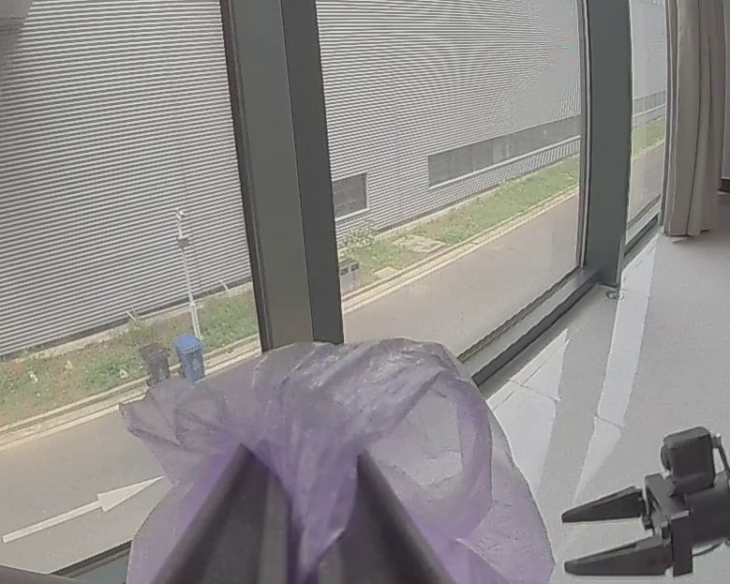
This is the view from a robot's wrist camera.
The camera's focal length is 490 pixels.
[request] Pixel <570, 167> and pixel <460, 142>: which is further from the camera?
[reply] Measured from the camera, the farther of pixel <570, 167> and pixel <460, 142> is pixel <570, 167>.
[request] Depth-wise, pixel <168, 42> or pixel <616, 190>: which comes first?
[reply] Between pixel <168, 42> and pixel <616, 190>, the one that comes first in depth is pixel <168, 42>.
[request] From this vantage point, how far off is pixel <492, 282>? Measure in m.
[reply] In camera coordinates, pixel <492, 282> has a depth of 1.51 metres.
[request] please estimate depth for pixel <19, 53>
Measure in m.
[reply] The z-distance from the camera to pixel <19, 53> is 0.51 metres.
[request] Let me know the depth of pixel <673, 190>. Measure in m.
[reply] The depth of pixel <673, 190> is 2.25 metres.
